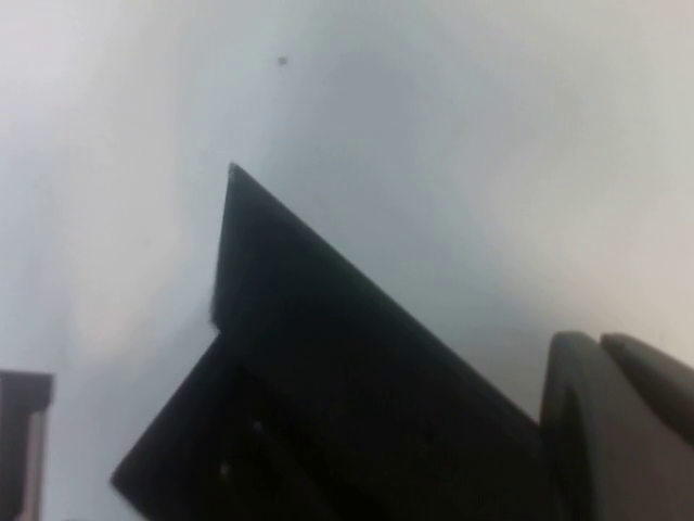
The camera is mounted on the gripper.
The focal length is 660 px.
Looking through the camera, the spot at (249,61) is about 11.4 inches away.
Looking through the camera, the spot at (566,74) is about 9.4 inches away.
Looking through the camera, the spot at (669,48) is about 8.9 inches away.
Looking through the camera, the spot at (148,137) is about 12.3 inches away.
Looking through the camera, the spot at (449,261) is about 10.0 inches away.
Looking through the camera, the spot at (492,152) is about 9.8 inches away.
